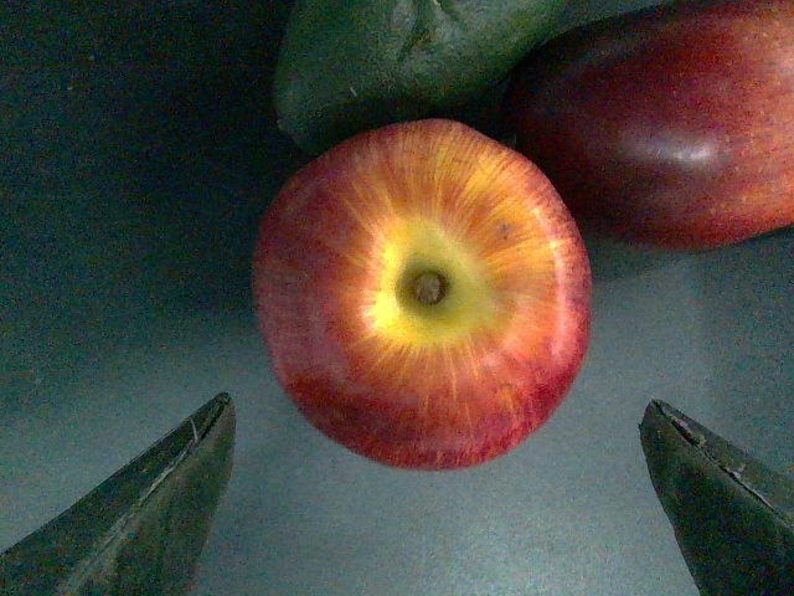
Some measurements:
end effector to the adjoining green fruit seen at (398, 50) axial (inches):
2.1
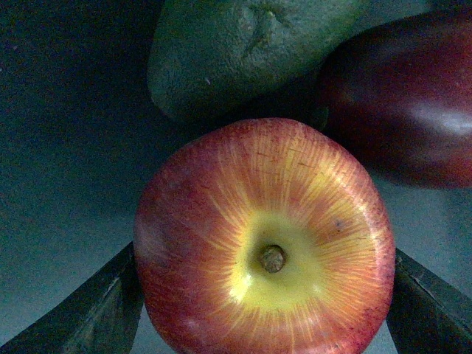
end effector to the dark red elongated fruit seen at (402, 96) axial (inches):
0.6
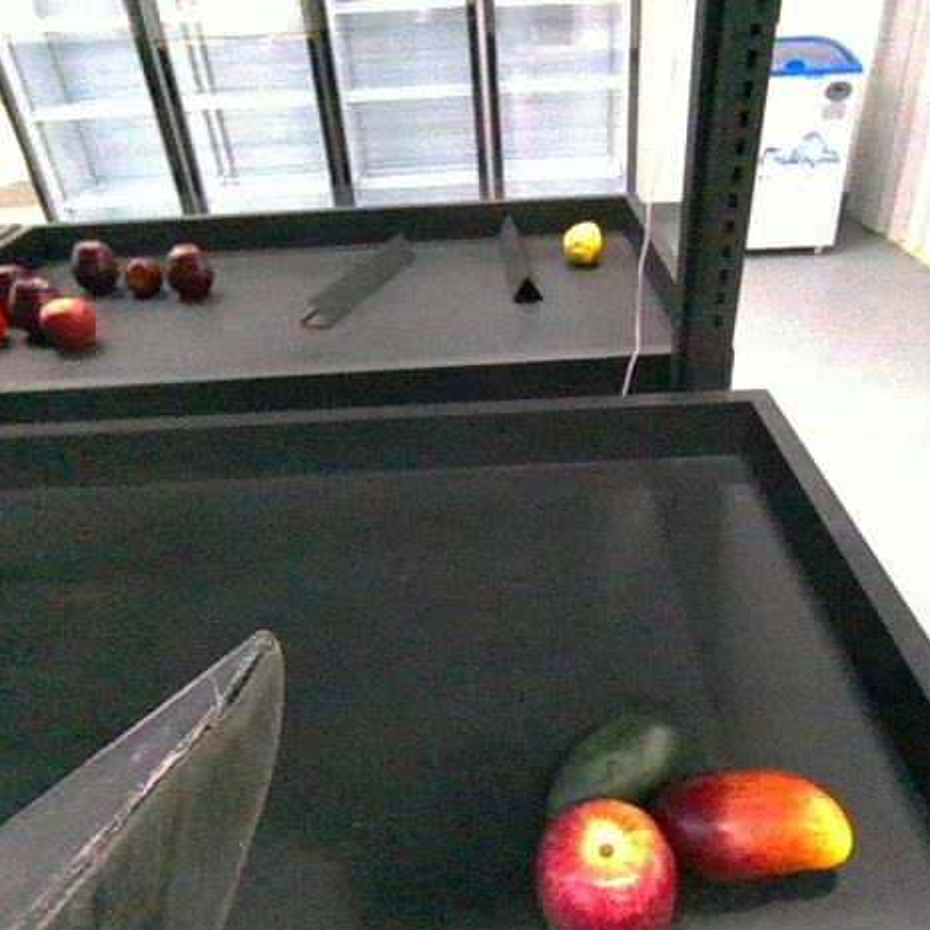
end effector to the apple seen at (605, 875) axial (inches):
7.4
